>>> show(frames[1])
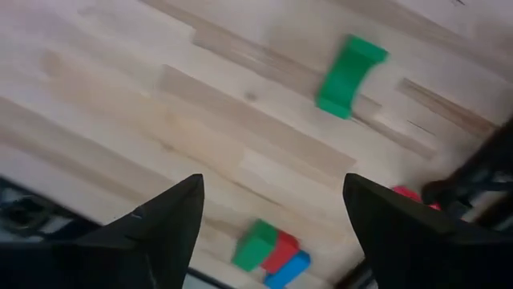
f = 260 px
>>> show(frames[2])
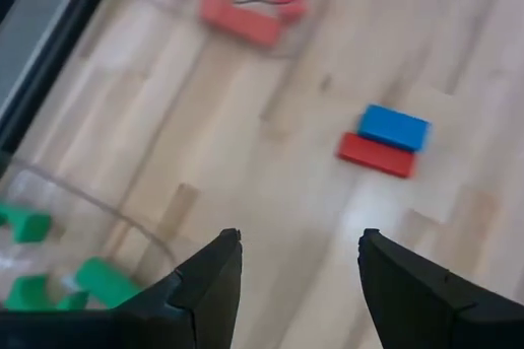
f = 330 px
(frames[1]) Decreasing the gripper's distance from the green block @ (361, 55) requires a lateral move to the right.
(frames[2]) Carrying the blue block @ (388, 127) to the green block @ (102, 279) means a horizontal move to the left in the frame.
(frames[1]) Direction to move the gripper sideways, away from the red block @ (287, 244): left.
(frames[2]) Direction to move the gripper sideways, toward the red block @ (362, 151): right.
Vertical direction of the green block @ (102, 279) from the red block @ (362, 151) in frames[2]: down
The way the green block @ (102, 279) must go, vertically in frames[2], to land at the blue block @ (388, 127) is up.
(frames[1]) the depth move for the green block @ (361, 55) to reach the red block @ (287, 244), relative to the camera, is farther
